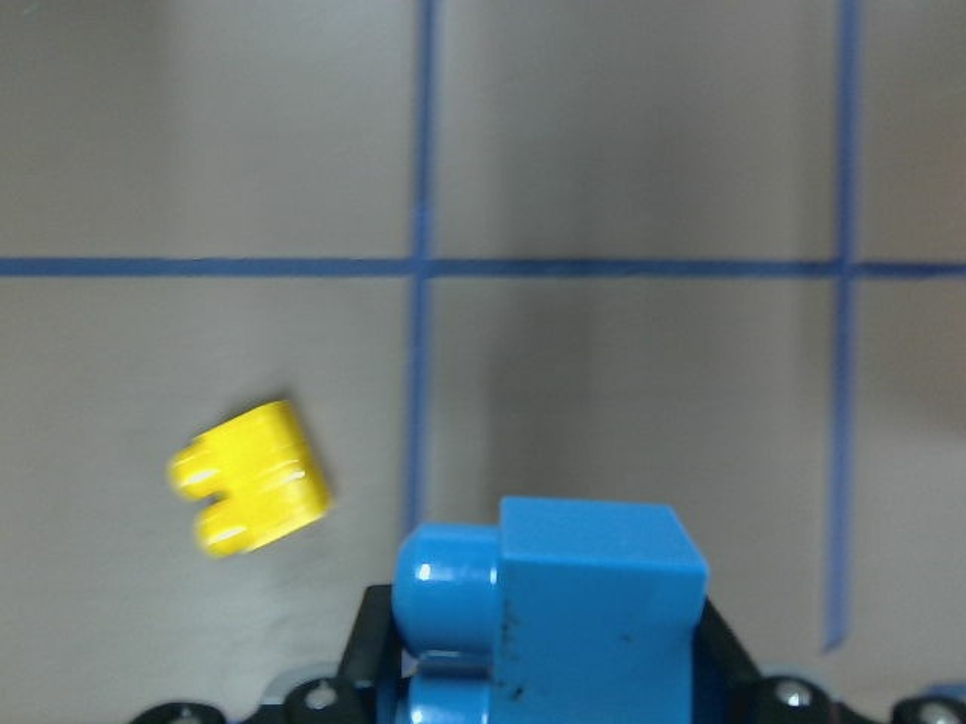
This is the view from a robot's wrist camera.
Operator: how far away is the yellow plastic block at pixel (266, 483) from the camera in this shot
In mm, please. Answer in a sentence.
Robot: The z-distance from the camera to the yellow plastic block at pixel (266, 483) is 340 millimeters.
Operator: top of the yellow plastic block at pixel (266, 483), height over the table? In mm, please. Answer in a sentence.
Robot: Measured up from the table, the highest point of the yellow plastic block at pixel (266, 483) is at 32 millimeters.
